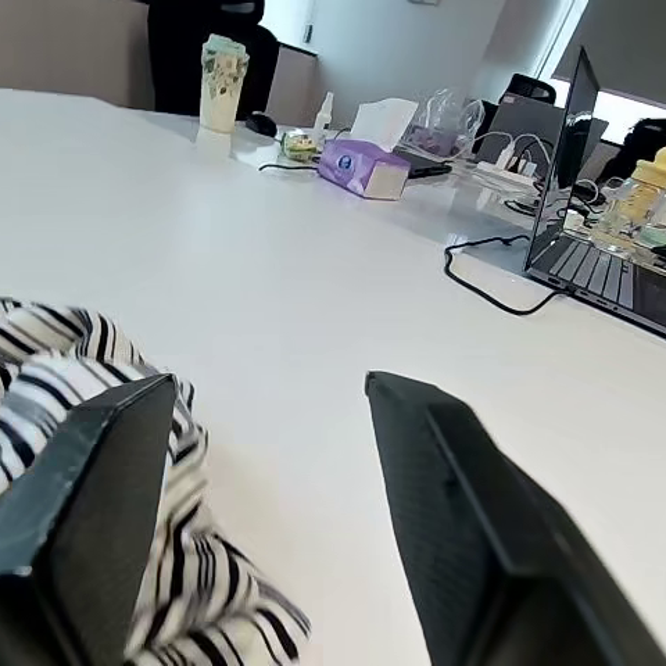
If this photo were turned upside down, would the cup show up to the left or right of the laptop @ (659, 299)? Right.
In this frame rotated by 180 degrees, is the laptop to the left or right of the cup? Left.
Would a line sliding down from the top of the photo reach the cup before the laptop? Yes.
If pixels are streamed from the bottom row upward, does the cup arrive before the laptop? No.
